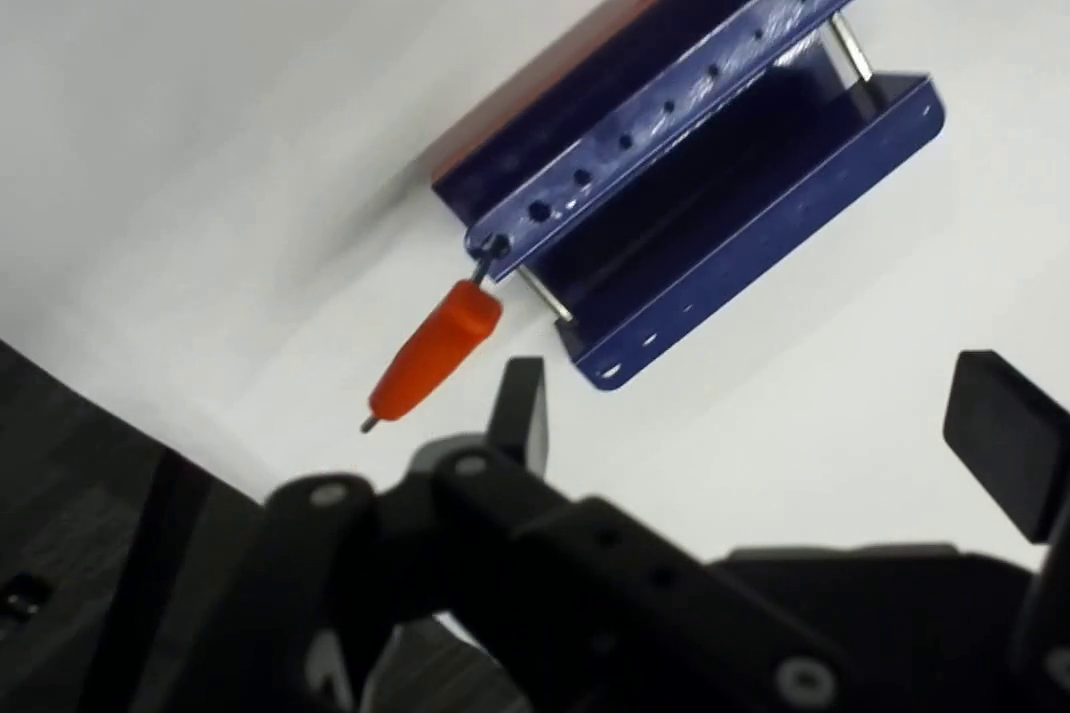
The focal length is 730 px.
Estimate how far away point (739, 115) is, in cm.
32.4
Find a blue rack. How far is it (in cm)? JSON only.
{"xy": [602, 161], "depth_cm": 28.5}
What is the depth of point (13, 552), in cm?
122.1
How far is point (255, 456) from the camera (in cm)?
34.0
